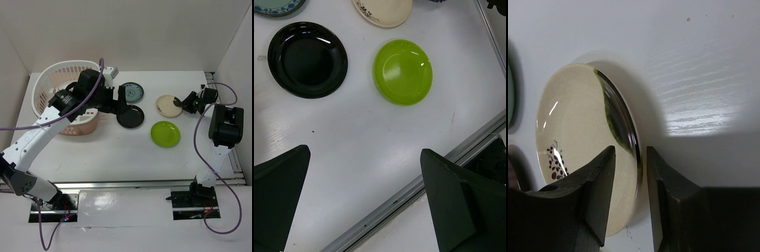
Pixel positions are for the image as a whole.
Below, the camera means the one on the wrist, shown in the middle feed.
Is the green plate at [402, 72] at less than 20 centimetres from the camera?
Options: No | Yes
No
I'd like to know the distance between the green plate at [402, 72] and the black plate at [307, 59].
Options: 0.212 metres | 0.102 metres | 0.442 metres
0.212 metres
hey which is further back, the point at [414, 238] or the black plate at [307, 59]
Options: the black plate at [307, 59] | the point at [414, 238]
the point at [414, 238]
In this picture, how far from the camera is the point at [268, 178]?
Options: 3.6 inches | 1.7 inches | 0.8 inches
3.6 inches
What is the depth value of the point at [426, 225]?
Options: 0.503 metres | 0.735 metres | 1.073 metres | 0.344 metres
0.503 metres
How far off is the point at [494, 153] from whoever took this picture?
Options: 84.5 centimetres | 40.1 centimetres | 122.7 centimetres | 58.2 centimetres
58.2 centimetres
